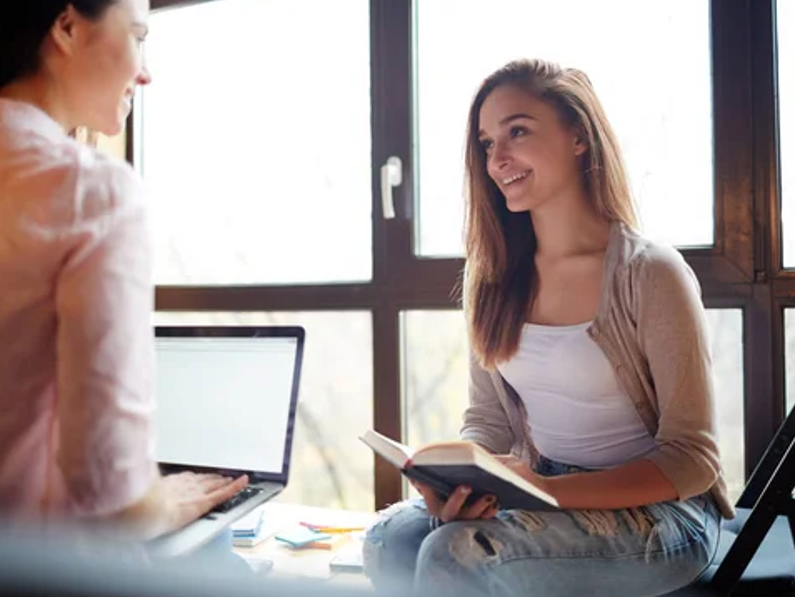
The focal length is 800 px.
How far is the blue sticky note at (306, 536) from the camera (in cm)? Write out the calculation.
Edge pixels: (276, 532), (326, 546)
Actual size ≈ 11.3 cm
Size in pixels = sqrt((326 - 276)^2 + (546 - 532)^2) = 52 px
Distance from the camera = focal length * actual size / size in pixels = 800 * 11.3 / 52 = 173.8 cm
